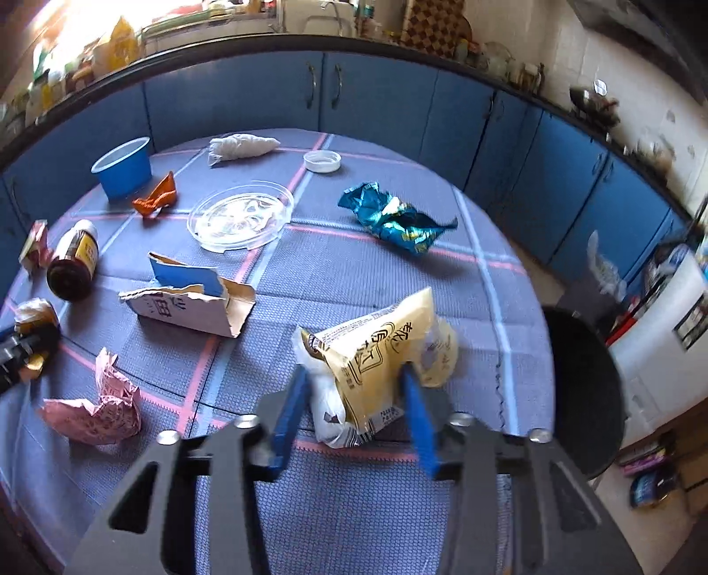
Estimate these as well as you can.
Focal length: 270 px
(1) distance from camera to the teal foil wrapper @ (x=394, y=221)? Round it.
Solution: 0.18 m
(2) distance from camera to the white cap @ (x=322, y=160)? Round it.
Solution: 0.28 m
(3) distance from camera to the pale yellow snack bag @ (x=381, y=354)? Round it.
Solution: 0.10 m
(4) distance from camera to the white plastic bag @ (x=241, y=148)? Round it.
Solution: 0.27 m
